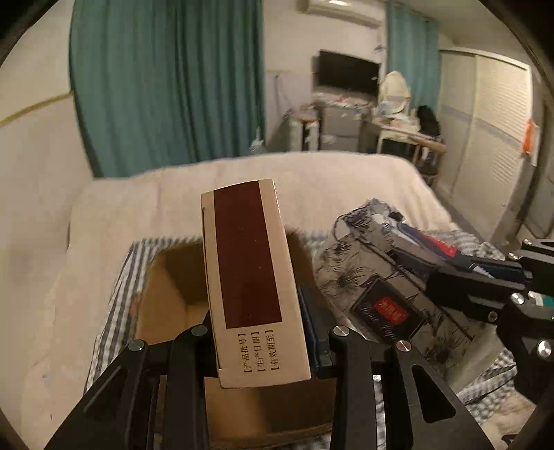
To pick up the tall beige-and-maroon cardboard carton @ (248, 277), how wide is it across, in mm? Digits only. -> 31
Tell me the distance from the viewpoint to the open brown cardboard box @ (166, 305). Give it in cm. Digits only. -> 25.6
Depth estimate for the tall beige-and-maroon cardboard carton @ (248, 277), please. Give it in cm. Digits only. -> 7.1
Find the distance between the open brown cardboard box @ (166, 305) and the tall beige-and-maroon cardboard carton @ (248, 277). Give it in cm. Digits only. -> 24.0
